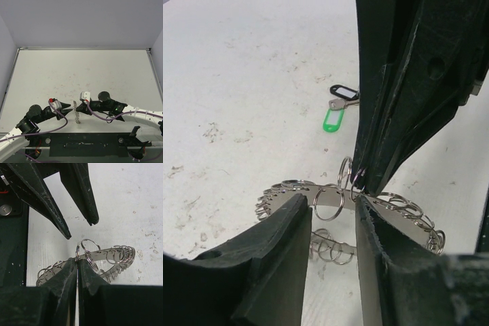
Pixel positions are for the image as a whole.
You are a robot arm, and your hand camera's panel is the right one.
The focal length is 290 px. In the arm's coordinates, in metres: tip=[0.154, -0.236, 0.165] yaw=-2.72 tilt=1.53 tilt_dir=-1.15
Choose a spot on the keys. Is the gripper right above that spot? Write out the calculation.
Keys: at (338, 108)
Spot straight below the gripper: (339, 286)
Error right in the picture ≈ -0.005 m
Error up in the picture ≈ 0.237 m
Picture right, in the arm's axes = (cos(yaw), sin(yaw)) = (cos(-2.72), sin(-2.72)) = (-0.912, -0.409)
Picture up, in the arm's axes = (-sin(yaw), cos(yaw)) = (0.409, -0.912)
Move = error right × picture right + error up × picture up = -0.005 × (-0.912, -0.409) + 0.237 × (0.409, -0.912) = (0.101, -0.214) m
Target = tip + move = (0.154, -0.236) + (0.101, -0.214) = (0.255, -0.450) m
Distance to move = √(0.101² + (-0.214)²) = 0.237 m
Lined up (within 0.02 m)? 0.237 ≥ 0.02, so no
